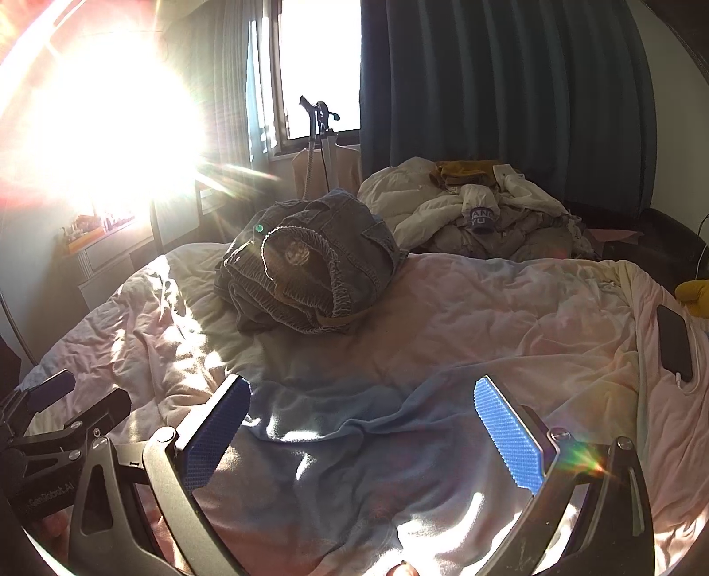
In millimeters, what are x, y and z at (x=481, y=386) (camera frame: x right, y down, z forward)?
(52, 37, 100)

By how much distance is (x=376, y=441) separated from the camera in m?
0.214

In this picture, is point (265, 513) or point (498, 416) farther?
point (265, 513)

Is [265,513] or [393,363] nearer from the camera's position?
[265,513]

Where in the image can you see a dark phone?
(674, 341)

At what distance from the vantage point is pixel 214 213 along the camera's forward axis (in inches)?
59.91

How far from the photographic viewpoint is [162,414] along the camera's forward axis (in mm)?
242

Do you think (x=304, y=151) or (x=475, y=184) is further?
(x=304, y=151)

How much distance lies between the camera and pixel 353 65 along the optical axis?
116.0 cm

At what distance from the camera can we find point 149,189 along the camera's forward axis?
0.866 metres

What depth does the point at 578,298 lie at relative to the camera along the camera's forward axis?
337 millimetres

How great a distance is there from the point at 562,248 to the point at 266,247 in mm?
953

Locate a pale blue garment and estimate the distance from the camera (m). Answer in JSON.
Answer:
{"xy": [355, 443], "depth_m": 0.214}

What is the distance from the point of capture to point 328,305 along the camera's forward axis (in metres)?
0.316

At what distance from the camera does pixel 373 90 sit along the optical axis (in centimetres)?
106.9

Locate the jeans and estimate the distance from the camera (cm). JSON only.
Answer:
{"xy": [310, 270], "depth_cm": 34.1}

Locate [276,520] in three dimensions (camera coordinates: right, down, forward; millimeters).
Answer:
(-65, 177, 152)

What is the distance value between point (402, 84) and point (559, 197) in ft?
3.250

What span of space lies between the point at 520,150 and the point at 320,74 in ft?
4.137

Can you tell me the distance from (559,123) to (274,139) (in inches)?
67.00
